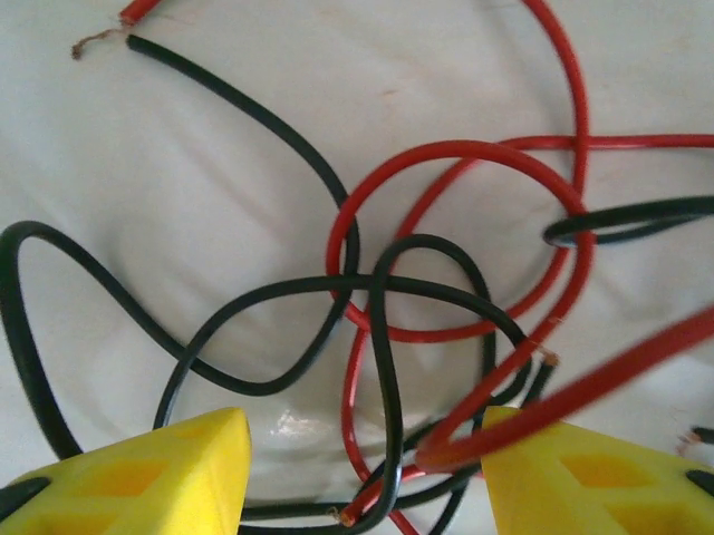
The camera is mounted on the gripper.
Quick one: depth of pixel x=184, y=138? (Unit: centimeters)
10.0 centimeters.

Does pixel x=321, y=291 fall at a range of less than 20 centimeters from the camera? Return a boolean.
True

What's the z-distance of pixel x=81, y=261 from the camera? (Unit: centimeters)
10.0 centimeters.

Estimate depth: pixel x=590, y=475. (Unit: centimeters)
7.2 centimeters.

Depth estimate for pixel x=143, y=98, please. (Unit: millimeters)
99 millimeters.

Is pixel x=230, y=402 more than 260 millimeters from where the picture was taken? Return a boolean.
False

